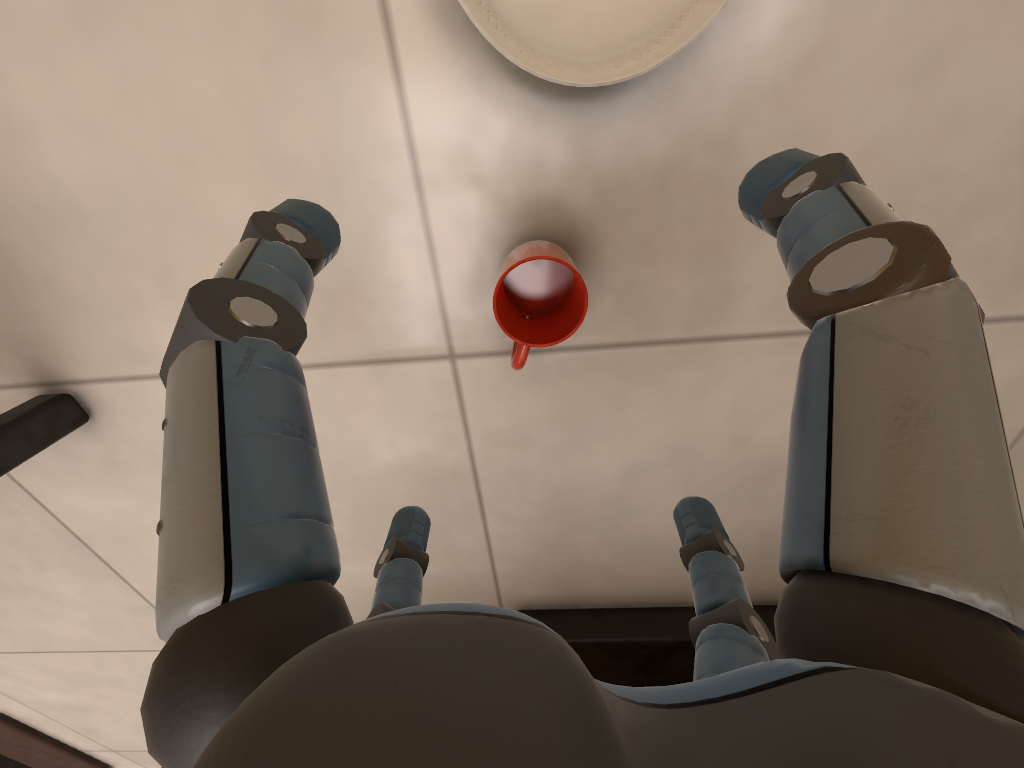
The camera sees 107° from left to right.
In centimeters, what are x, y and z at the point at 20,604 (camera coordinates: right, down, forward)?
(-85.6, 38.4, 65.8)

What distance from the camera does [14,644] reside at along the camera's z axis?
74.2cm

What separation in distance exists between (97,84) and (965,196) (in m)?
0.646

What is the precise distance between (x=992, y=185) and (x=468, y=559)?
0.649 m

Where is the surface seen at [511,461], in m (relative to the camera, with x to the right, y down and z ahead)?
(-0.001, 0.092, 0.449)

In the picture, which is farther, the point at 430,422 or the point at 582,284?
the point at 430,422

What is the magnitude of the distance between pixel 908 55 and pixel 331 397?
1.750 feet

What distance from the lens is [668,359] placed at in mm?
372

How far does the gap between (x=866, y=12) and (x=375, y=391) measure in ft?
1.540

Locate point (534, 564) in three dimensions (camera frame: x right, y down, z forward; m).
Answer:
(0.033, 0.266, 0.557)

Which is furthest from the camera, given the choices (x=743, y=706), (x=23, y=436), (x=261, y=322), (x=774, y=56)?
(x=23, y=436)

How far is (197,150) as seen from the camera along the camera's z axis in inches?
11.33

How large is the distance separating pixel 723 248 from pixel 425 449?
359 millimetres

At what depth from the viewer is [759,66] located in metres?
0.253

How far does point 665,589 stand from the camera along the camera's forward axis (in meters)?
0.582

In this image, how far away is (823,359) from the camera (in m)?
0.063

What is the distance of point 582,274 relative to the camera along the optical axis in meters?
0.330

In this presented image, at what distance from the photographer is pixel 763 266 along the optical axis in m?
0.322

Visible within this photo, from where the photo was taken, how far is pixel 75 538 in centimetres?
55.3

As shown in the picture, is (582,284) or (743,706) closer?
(743,706)

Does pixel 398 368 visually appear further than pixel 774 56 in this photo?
Yes

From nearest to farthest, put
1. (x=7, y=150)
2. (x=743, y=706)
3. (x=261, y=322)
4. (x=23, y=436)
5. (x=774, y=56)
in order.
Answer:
(x=743, y=706), (x=261, y=322), (x=774, y=56), (x=7, y=150), (x=23, y=436)

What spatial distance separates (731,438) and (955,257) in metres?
0.233
